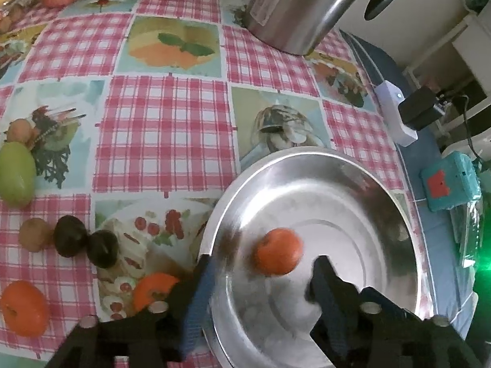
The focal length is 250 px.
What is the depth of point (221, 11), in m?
0.291
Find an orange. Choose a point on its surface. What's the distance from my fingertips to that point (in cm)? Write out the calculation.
Where the fingertips would meet: pixel (261, 259), depth: about 13.1 cm
Orange: pixel (278, 252), depth: about 17.0 cm
Ahead = object depth - fingertip depth = 17.0 - 13.1 = 3.9 cm
Right of the fingertips: about 1.2 cm
Down from the fingertips: about 0.5 cm
Straight-line distance = sqrt(ahead^2 + right^2 + down^2) = sqrt(3.9^2 + 1.2^2 + 0.5^2) = 4.1 cm
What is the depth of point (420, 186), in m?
0.336
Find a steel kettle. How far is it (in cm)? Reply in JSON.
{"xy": [276, 12], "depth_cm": 25.4}
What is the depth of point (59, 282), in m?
0.125
